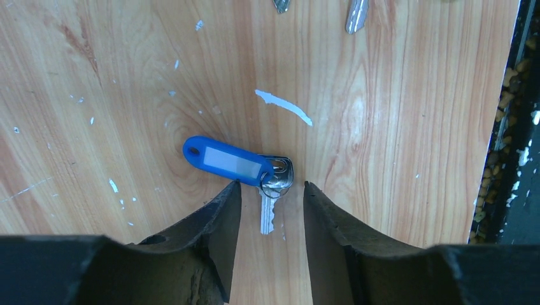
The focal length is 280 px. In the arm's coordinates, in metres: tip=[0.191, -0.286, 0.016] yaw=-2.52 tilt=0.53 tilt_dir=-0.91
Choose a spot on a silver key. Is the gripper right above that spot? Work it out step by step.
Silver key: at (269, 210)
Spot straight below the gripper: (272, 187)
Offset right in the image ≈ -0.002 m
Offset up in the image ≈ -0.018 m
Image right, in the arm's axes = (cos(yaw), sin(yaw)) = (cos(-2.52), sin(-2.52)) = (-0.813, -0.582)
Image up, in the arm's axes = (-sin(yaw), cos(yaw)) = (0.582, -0.813)
Move = offset right · image right + offset up · image up = -0.002 · (-0.813, -0.582) + (-0.018) · (0.582, -0.813) = (-0.009, 0.016) m
Goal = tip + move = (0.191, -0.286) + (-0.009, 0.016) = (0.182, -0.270) m
Length of the move = √((-0.009)² + 0.016²) = 0.018 m
Lined up (within 0.02 m)? 0.018 < 0.02, so yes
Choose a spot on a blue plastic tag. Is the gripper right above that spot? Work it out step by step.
Blue plastic tag: at (226, 161)
Spot straight below the gripper: (272, 187)
Offset right in the image ≈ -0.024 m
Offset up in the image ≈ 0.017 m
Image right, in the arm's axes = (cos(yaw), sin(yaw)) = (cos(-2.52), sin(-2.52)) = (-0.813, -0.582)
Image up, in the arm's axes = (-sin(yaw), cos(yaw)) = (0.582, -0.813)
Move = offset right · image right + offset up · image up = -0.024 · (-0.813, -0.582) + 0.017 · (0.582, -0.813) = (0.029, 0.000) m
Goal = tip + move = (0.191, -0.286) + (0.029, 0.000) = (0.220, -0.286) m
Length of the move = √(0.029² + 0.000²) = 0.029 m
Lined up (within 0.02 m)? 0.029 ≥ 0.02, so no
